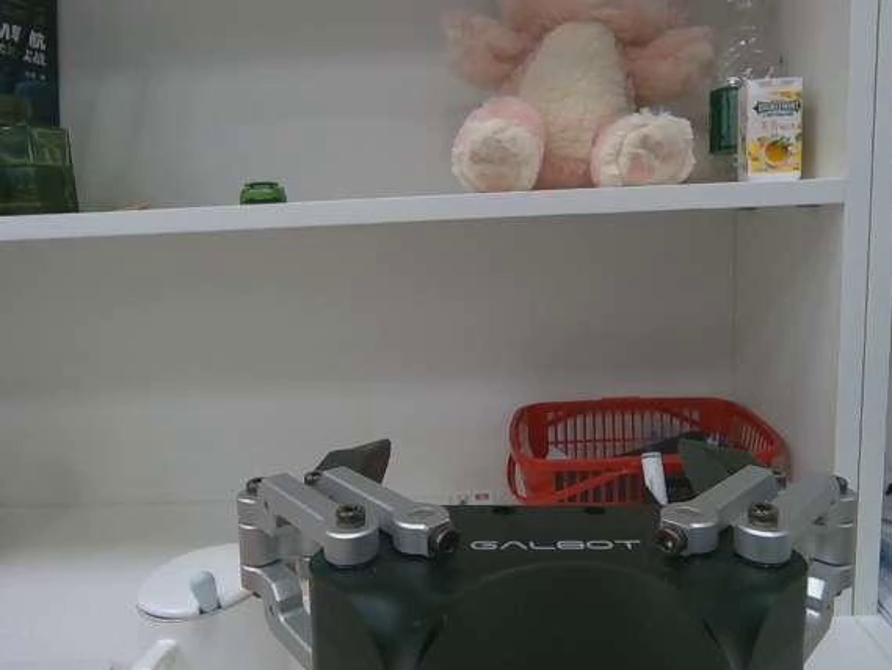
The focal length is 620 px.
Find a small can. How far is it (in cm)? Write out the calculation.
Pixel: (259, 192)
Opposite edges: (242, 193), (284, 193)
Span in the image = 284 - 242 = 42 px
Real span ≈ 3.6 cm
Depth = focal length × real span / span in the image = 620 × 3.6 / 42 = 53.1 cm
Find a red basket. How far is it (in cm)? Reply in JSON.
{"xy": [593, 433], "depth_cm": 71.2}
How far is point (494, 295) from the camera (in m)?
0.706
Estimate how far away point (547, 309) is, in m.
0.706
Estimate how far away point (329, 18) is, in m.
0.667
